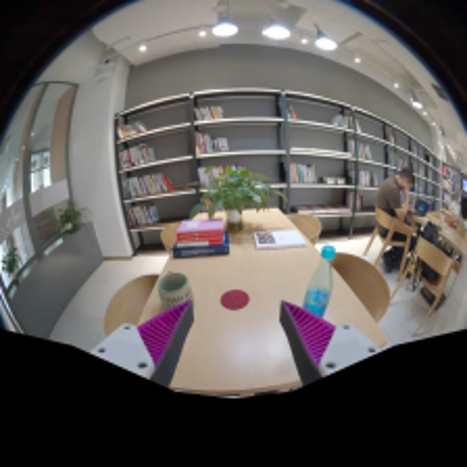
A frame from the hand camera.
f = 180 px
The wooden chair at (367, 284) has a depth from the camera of 613 millimeters.
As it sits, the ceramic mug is 93 millimeters tall.
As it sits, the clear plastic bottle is 220 millimeters tall.
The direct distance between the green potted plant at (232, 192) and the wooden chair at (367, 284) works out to 780 millimeters.
